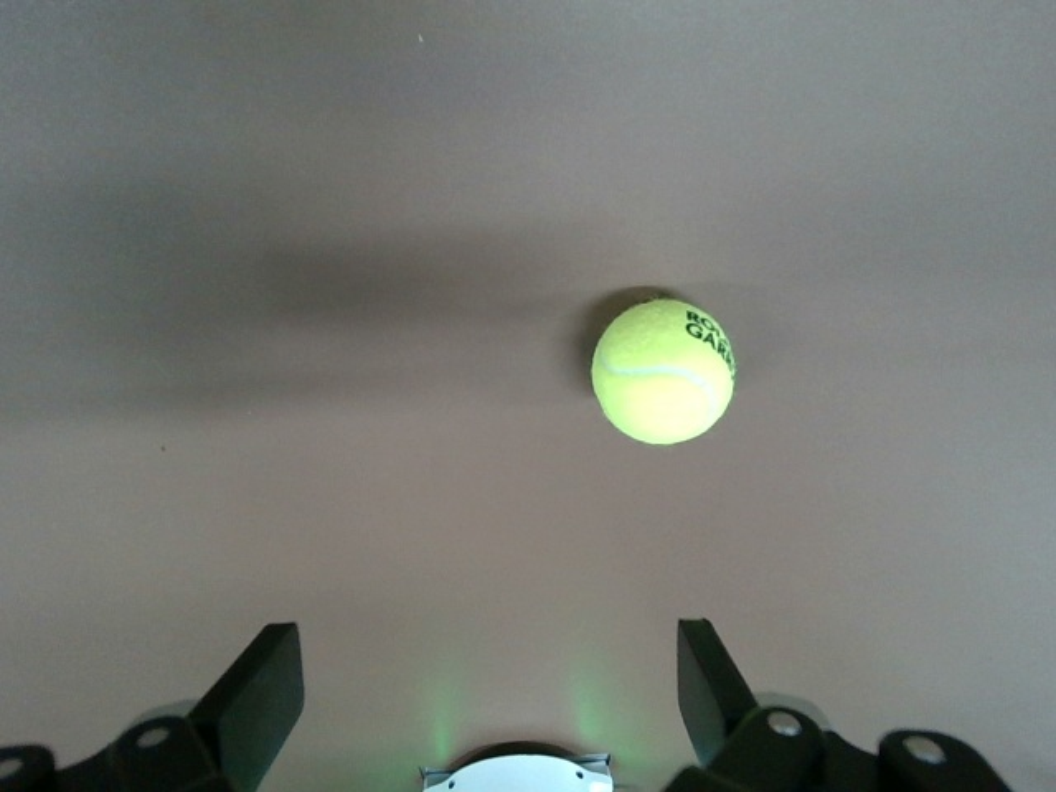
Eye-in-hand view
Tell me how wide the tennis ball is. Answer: 68 mm.
